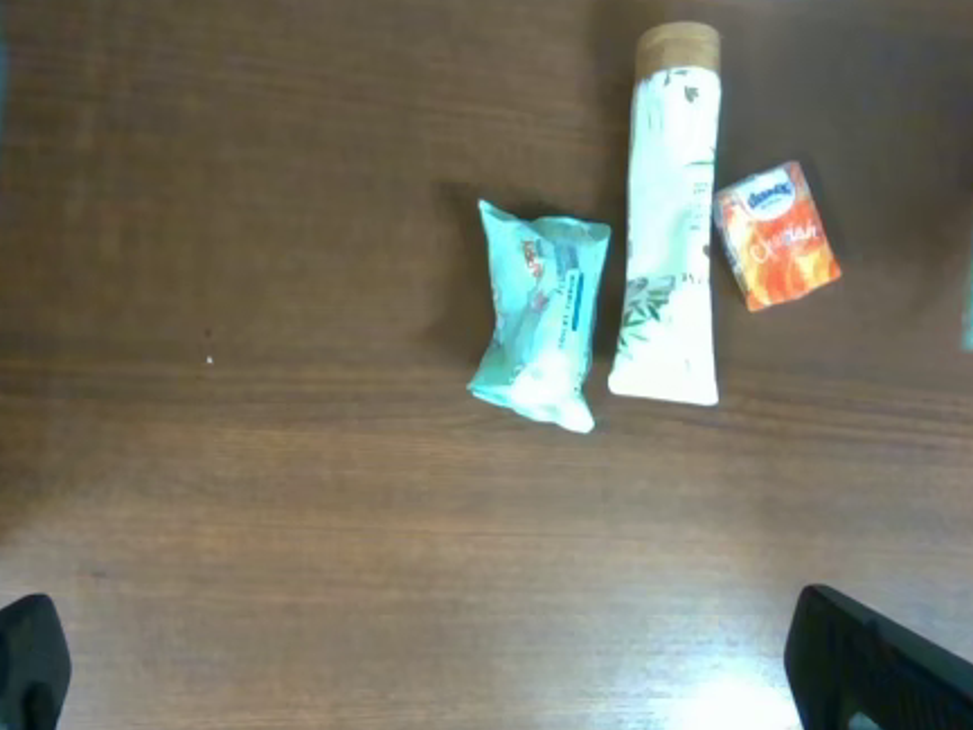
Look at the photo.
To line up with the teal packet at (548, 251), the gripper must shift right.
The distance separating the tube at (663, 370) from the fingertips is 33.3 cm.
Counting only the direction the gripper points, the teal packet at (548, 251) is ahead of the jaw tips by 30.7 cm.
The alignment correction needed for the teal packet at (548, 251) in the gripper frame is 6.1 cm right and 4.1 cm down.
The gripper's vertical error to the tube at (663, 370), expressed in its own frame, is 10.4 cm down.
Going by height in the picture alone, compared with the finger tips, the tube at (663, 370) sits higher.
